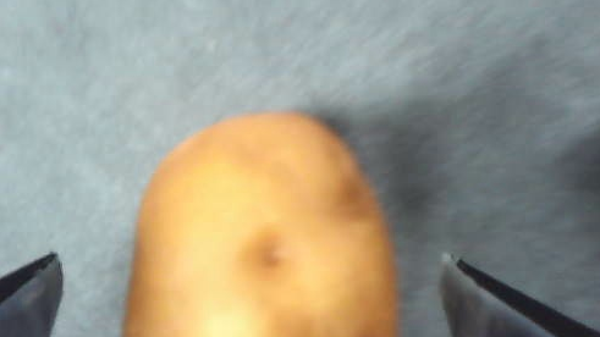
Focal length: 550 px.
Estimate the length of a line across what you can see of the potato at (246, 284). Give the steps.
Actual span ≈ 5.8 cm
Edges: (130, 284), (394, 284)
Apparent span = 394 - 130 = 264 px
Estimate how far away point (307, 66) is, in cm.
16.6
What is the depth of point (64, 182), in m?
0.167
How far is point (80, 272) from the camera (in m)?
0.164
